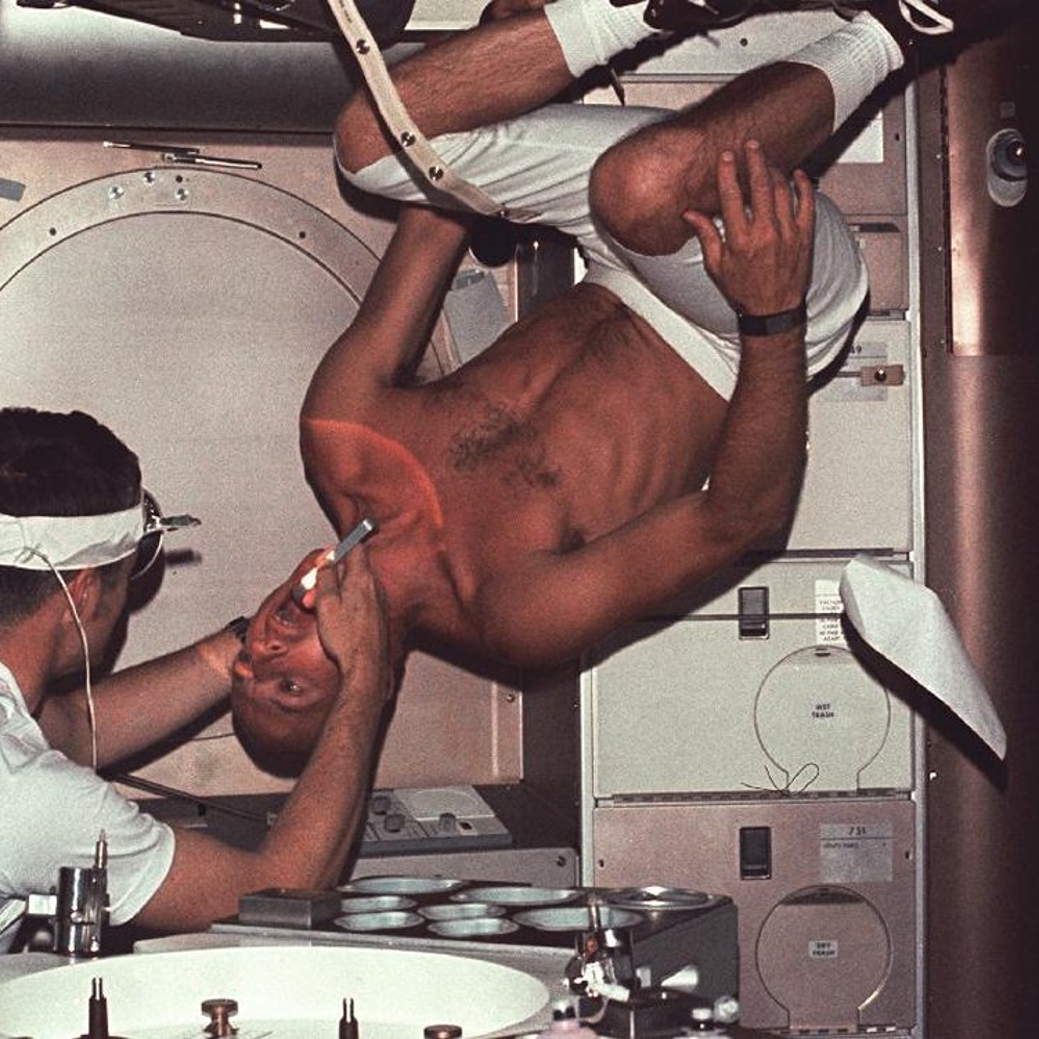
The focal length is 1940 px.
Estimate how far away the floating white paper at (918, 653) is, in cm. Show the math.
Endpoints: (838, 590), (1006, 735)
Real span ≈ 37.5 cm
Span in pixels = √((1006 - 838)² + (735 - 590)²) = 222 px
Depth = focal length · real span / span in pixels = 1940 · 37.5 / 222 = 327.7 cm
